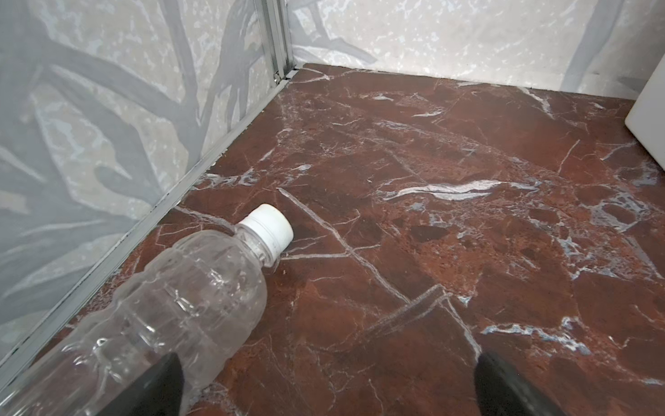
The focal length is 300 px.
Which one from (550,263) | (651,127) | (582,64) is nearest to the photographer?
(550,263)

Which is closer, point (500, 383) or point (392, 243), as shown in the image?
point (500, 383)

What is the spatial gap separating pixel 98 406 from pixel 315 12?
0.45 meters

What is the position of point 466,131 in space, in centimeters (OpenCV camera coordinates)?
(13.5, -7.3, 30.6)

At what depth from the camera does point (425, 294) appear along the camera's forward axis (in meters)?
0.20

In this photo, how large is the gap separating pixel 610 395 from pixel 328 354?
14.4 cm

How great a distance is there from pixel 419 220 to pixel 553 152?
0.500ft

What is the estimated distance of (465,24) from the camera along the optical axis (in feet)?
1.21

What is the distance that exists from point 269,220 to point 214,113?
262 mm

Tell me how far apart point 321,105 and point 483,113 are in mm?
177

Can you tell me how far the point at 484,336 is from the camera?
17.9 cm

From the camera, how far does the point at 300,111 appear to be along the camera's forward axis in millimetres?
348

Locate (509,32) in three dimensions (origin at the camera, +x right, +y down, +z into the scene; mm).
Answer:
(211, -196, 359)

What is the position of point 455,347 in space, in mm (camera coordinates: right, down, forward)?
(70, 73, 176)

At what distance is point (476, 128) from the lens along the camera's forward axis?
1.012 ft

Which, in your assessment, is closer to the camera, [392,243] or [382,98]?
[392,243]

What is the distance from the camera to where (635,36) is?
32.4cm

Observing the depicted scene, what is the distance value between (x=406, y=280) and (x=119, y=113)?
0.937 ft

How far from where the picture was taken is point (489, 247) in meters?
0.22

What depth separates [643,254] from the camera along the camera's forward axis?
0.681 feet

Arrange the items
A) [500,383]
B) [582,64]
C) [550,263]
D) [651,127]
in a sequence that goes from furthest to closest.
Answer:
1. [582,64]
2. [651,127]
3. [550,263]
4. [500,383]

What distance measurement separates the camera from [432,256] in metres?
0.22

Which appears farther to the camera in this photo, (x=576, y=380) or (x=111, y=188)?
(x=111, y=188)
